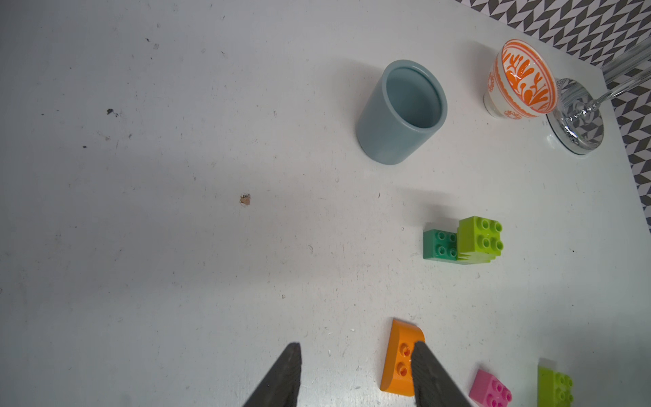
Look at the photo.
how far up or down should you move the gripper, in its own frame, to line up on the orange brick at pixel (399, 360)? 130 mm down
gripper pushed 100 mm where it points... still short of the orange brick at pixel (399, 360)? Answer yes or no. no
